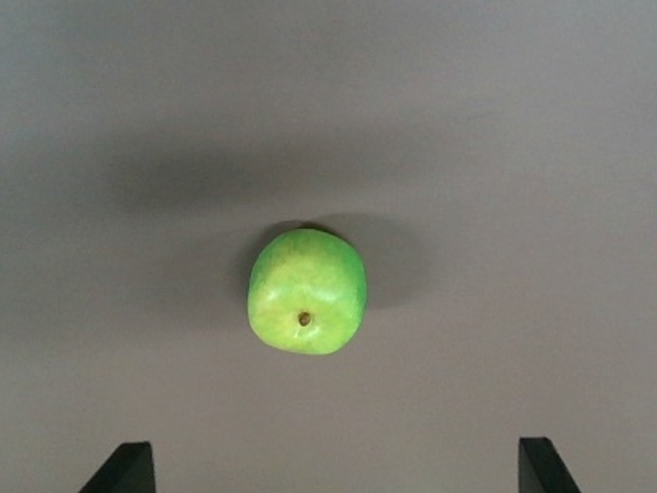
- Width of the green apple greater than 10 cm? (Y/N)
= N
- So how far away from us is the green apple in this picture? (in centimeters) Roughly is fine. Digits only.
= 38
